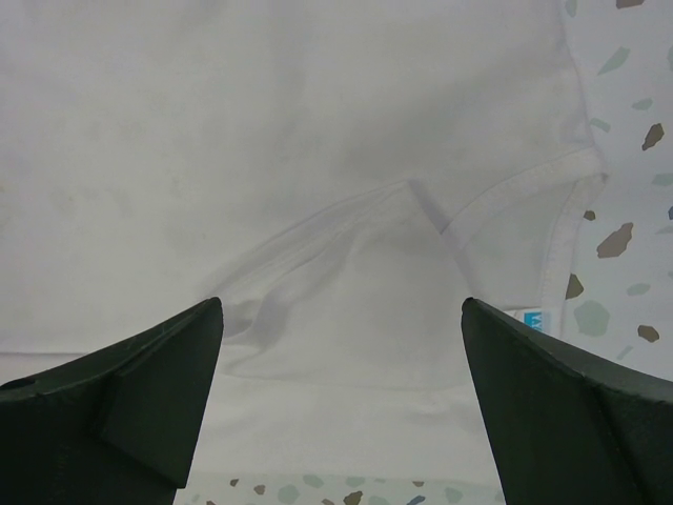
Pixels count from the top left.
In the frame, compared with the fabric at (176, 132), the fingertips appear lower.
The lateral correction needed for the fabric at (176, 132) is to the left.
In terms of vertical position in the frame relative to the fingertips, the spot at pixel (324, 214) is further up.
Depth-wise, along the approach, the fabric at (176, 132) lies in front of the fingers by 0.117 m.
